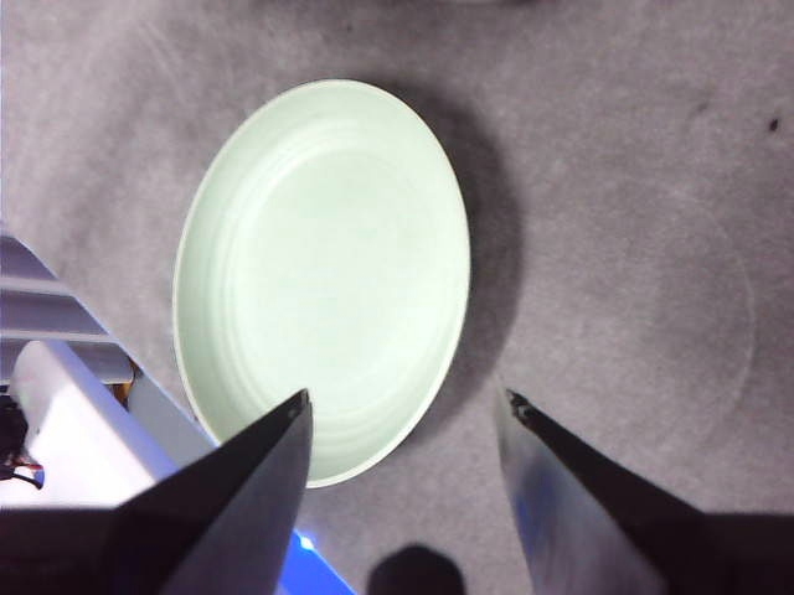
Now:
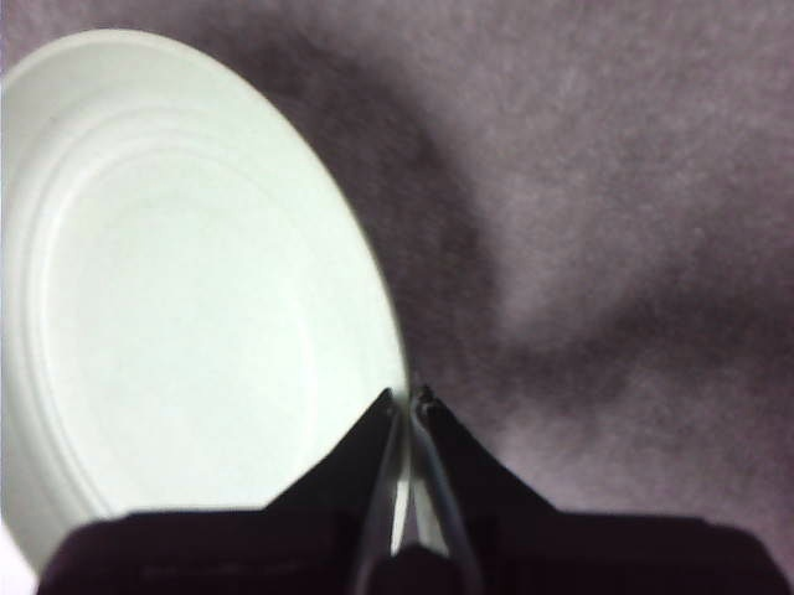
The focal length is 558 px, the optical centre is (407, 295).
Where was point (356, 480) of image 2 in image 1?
on the gripper
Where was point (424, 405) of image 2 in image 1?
on the gripper
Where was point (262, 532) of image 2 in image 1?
on the gripper
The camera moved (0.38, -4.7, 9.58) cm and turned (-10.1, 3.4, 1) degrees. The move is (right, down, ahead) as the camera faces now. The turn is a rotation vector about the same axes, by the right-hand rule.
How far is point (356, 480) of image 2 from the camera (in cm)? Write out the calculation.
Match in image 1: it moves with the camera, so can't triangulate
Estimated depth ≈ 8.8 cm
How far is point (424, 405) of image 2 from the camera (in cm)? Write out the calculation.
Match in image 1: it moves with the camera, so can't triangulate
Estimated depth ≈ 11.8 cm
